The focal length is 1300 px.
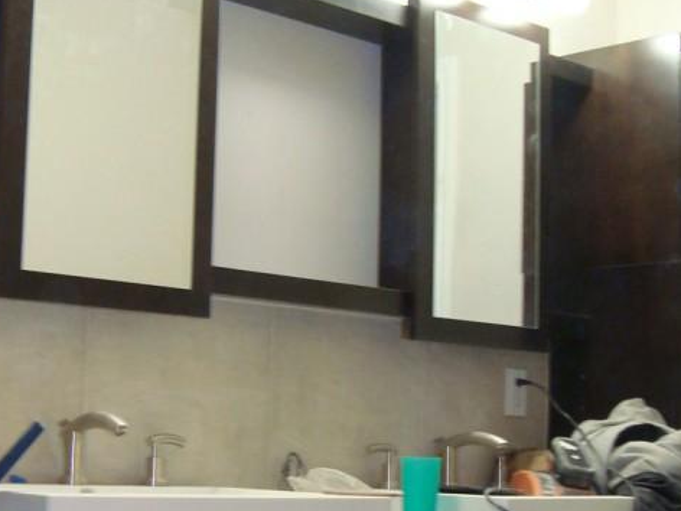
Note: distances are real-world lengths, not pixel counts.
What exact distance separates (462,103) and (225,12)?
1.91 feet

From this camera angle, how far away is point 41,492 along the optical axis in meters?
1.63

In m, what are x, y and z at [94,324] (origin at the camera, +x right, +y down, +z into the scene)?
(-0.43, 0.12, 2.23)

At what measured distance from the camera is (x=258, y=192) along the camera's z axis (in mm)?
2571

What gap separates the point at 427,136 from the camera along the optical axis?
274cm

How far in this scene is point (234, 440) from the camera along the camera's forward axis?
7.95 feet

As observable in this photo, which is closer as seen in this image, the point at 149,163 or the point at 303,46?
the point at 149,163

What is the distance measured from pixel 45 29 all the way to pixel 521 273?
1261mm

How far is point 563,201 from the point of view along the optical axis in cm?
320

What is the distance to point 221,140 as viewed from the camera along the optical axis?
251 centimetres

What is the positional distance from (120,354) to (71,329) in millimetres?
106

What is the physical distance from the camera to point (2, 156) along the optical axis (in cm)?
203

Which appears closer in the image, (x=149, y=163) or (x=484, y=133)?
(x=149, y=163)

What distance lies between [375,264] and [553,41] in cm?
88

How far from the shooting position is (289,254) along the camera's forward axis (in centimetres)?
261

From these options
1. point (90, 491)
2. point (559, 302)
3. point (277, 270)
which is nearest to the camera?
point (90, 491)

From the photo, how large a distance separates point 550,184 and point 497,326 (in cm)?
50

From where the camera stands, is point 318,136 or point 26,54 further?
point 318,136

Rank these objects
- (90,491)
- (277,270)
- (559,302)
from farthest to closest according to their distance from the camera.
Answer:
(559,302) → (277,270) → (90,491)

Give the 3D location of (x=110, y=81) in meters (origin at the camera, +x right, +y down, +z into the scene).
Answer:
(-0.39, -0.30, 2.20)

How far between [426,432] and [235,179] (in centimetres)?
70

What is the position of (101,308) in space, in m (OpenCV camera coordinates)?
(-0.41, 0.09, 2.18)

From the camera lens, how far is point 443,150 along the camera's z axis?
9.12 ft
